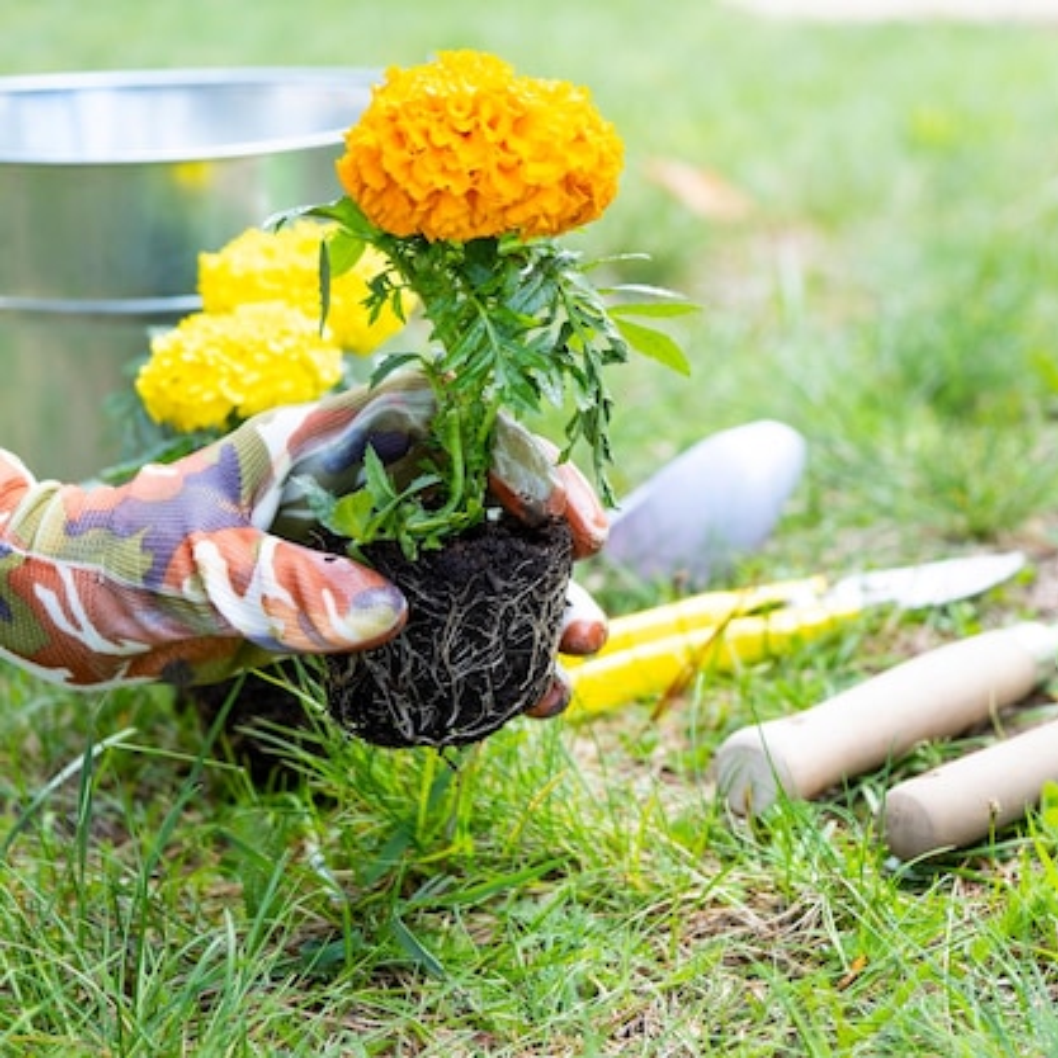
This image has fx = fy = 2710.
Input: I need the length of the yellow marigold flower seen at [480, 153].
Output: 7.3cm
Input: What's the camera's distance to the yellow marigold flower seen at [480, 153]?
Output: 71.7cm
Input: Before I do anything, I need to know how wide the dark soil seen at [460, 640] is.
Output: 6.6cm
